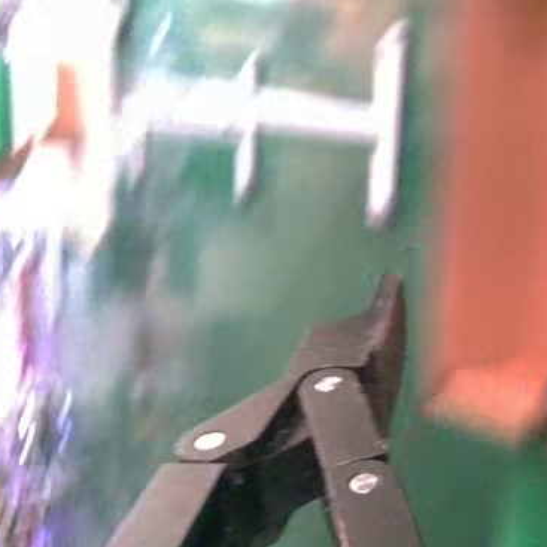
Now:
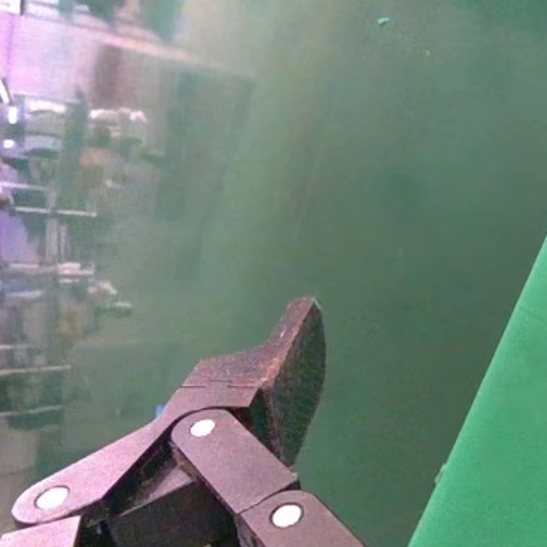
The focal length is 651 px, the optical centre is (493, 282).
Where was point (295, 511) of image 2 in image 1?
on the gripper
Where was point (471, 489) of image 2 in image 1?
out of view
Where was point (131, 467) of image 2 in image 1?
on the gripper
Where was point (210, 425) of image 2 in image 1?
on the gripper
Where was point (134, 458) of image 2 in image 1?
on the gripper
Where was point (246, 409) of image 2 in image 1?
on the gripper
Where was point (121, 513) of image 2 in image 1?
on the gripper
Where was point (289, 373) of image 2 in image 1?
on the gripper
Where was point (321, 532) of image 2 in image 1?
on the gripper
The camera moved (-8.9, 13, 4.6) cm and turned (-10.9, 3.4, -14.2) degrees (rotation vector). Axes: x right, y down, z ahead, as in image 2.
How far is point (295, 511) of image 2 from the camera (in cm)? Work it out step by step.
Same point in image 1: it moves with the camera, so can't triangulate
Depth by eye ≈ 8.8 cm
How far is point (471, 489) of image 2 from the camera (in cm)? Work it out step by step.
Same point in image 1: out of view, so can't triangulate
Depth by eye ≈ 35.4 cm
